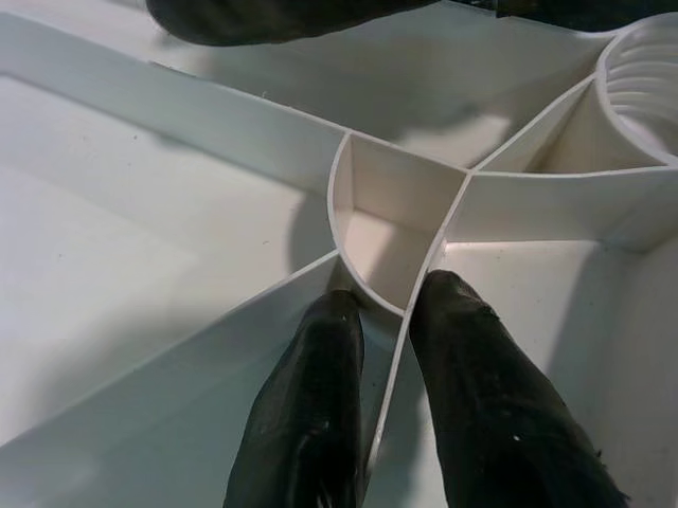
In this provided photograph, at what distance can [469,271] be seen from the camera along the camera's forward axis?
11.8 cm

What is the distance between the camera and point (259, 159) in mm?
140

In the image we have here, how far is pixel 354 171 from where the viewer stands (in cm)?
11.7

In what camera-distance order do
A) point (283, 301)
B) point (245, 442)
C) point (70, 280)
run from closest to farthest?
1. point (245, 442)
2. point (283, 301)
3. point (70, 280)

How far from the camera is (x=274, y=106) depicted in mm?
117

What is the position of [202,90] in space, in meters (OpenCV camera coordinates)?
(-0.042, -0.049, 0.127)

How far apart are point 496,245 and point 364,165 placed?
44mm

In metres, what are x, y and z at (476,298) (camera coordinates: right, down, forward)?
(0.025, 0.009, 0.083)

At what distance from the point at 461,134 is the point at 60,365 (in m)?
0.142

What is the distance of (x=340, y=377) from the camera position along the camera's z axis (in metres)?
0.066

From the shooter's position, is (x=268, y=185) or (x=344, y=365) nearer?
(x=344, y=365)

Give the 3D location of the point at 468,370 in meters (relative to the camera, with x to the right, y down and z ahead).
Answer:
(0.019, 0.018, 0.066)

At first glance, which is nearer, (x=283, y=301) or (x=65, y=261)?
(x=283, y=301)

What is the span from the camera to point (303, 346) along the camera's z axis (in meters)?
0.073

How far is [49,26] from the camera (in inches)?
5.69

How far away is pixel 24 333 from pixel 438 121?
14.6 cm

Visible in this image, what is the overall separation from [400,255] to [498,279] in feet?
0.089

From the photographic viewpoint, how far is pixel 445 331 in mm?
75

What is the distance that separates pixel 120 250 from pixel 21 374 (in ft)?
0.145

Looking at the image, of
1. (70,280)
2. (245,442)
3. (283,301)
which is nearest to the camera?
(245,442)

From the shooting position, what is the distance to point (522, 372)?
0.064 metres

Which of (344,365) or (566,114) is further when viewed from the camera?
(566,114)
